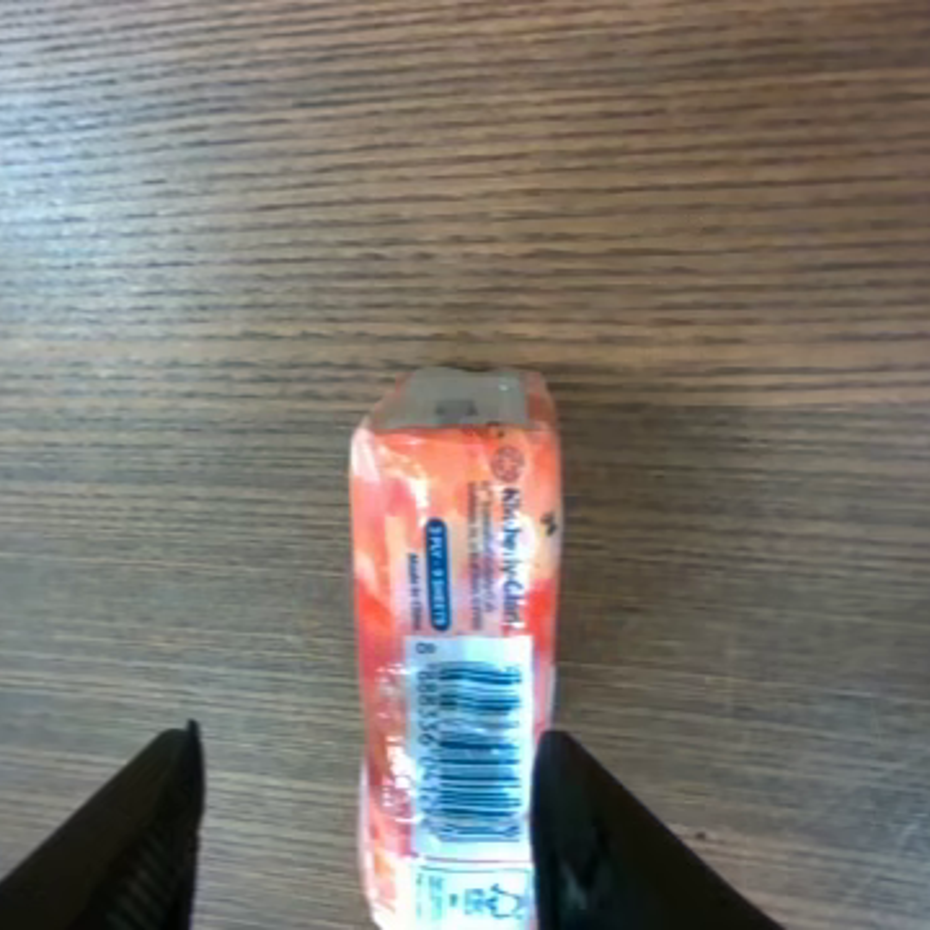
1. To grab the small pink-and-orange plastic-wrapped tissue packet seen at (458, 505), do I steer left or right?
right
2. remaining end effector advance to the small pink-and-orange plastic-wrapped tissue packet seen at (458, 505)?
16 mm
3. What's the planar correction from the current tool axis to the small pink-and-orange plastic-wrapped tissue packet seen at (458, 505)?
11 mm to the right, 26 mm up
